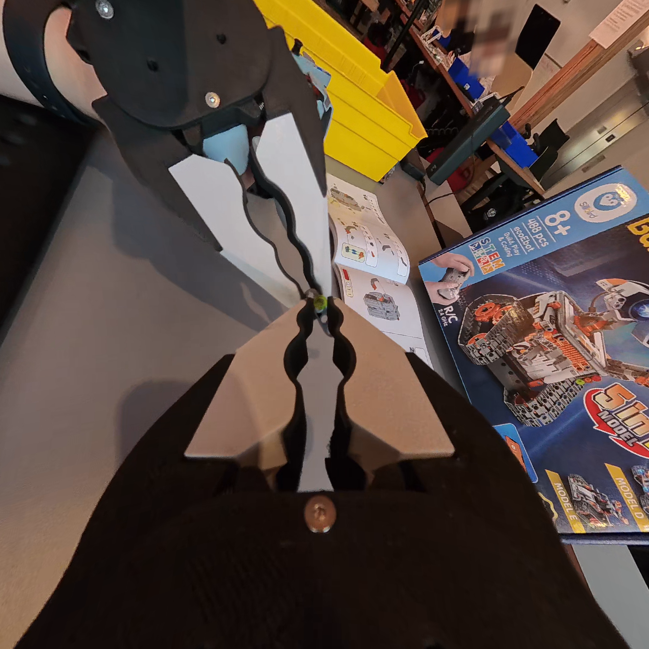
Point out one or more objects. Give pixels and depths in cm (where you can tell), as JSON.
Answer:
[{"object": "open instruction booklet", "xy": [372, 267], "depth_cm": 34.7}, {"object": "green pin", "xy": [319, 303]}]

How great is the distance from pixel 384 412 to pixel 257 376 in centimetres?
4.0

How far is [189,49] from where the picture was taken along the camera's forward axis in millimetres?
112

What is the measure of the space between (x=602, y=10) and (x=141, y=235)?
734.6 cm

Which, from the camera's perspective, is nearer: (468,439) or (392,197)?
(468,439)

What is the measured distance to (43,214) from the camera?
16.9 centimetres

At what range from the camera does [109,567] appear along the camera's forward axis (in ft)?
0.15

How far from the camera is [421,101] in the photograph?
315.8 cm

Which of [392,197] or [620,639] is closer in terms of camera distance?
[620,639]

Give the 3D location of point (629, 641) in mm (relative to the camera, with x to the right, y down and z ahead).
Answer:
(332, 344, 296)

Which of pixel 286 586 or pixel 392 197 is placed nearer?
pixel 286 586

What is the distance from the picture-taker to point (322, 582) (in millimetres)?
42

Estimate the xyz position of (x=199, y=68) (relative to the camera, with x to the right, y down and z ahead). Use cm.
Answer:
(-5.2, -10.7, 11.4)

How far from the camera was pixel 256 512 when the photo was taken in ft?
0.17

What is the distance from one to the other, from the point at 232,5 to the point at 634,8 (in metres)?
3.94

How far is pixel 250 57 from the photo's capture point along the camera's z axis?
118 mm

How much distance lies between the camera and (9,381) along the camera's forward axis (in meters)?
0.14

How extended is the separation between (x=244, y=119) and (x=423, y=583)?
17.2 cm
